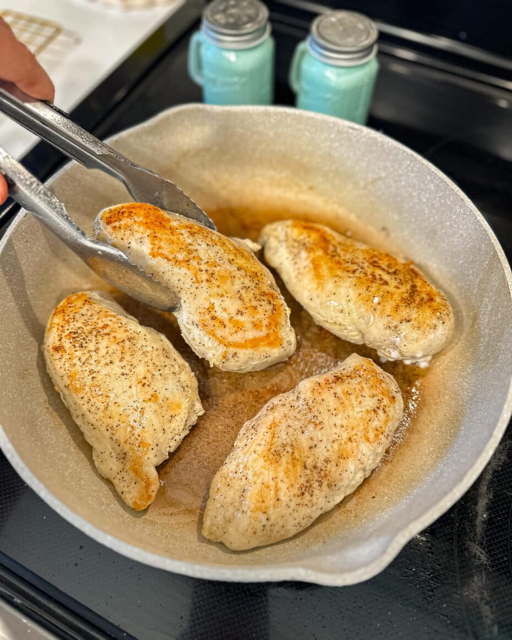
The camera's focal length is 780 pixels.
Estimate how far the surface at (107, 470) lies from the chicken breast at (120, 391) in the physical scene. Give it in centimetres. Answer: 5.1
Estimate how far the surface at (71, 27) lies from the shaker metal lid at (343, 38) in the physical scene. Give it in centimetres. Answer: 33.0
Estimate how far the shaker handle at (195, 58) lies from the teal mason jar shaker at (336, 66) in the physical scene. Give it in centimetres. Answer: 13.3
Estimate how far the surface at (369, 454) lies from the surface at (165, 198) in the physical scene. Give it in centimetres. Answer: 22.9
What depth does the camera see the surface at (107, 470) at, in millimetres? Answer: 500
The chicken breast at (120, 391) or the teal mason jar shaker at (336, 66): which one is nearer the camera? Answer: chicken breast
